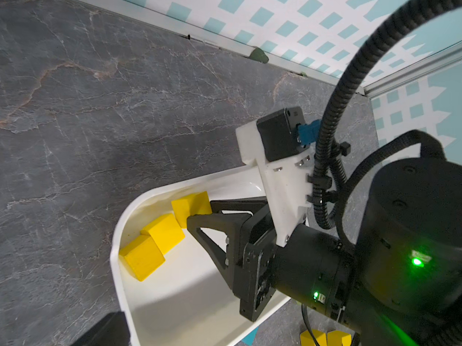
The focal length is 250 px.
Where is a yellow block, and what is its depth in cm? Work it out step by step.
Position in the image: (190, 205)
Edge pixels: (174, 216), (209, 203)
Size in the image = √((209 - 174)² + (216 - 203)²) = 37 px
True size ≈ 3.7 cm
Depth = focal length × true size / size in the image = 250 × 3.7 / 37 = 25.0 cm
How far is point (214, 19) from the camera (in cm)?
37.7
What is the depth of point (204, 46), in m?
0.357
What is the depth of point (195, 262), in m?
0.302
